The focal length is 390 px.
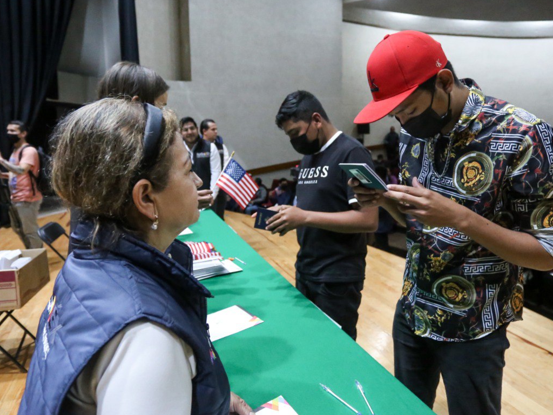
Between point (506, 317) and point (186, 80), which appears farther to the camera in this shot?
point (186, 80)

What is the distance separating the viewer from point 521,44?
11149 millimetres

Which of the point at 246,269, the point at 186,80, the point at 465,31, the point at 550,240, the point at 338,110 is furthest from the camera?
the point at 465,31

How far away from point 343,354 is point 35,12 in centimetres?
664

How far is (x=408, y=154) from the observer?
1.31m

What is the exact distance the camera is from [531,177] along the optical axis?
38.3 inches

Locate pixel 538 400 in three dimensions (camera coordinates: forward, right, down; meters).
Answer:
(2.08, 1.45, 1.07)

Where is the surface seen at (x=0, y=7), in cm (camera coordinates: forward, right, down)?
(544, -370, -268)

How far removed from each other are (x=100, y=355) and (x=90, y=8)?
8.06 meters

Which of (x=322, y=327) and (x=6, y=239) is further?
(x=6, y=239)

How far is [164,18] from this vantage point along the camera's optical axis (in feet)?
22.9

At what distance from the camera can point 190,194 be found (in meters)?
0.77

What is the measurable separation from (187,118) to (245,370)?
458cm

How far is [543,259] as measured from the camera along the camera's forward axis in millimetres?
999

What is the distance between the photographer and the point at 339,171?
1.68m

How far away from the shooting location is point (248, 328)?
1.42 metres

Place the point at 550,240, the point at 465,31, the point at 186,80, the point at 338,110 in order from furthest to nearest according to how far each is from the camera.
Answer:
the point at 465,31
the point at 338,110
the point at 186,80
the point at 550,240

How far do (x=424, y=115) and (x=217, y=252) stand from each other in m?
1.46

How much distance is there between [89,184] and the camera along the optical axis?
673 mm

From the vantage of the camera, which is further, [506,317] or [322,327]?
[322,327]

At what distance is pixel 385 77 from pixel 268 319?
95cm

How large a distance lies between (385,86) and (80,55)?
7.48m

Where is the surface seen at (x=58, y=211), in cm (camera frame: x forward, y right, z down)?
(679, -367, 7)
